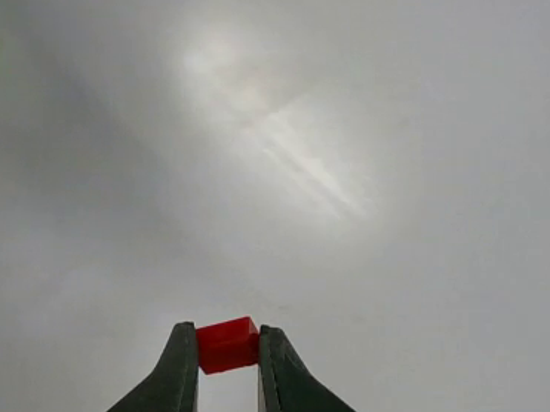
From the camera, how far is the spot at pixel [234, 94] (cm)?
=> 26.6 cm.
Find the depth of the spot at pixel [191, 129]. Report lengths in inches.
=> 10.5 in.
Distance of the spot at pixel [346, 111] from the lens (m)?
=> 0.279 m.
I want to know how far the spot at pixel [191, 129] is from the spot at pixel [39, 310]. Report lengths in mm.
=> 115 mm.
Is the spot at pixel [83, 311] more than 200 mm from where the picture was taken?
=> Yes.
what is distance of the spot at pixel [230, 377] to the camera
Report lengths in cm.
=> 30.7 cm.
